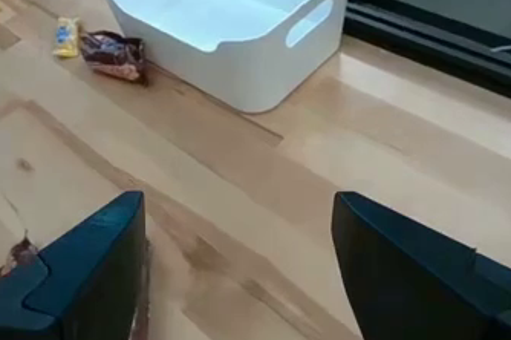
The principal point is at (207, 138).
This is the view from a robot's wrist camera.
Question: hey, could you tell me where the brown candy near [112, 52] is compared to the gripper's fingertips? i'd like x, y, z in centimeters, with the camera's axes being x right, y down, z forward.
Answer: -9.3, -9.4, 32.8

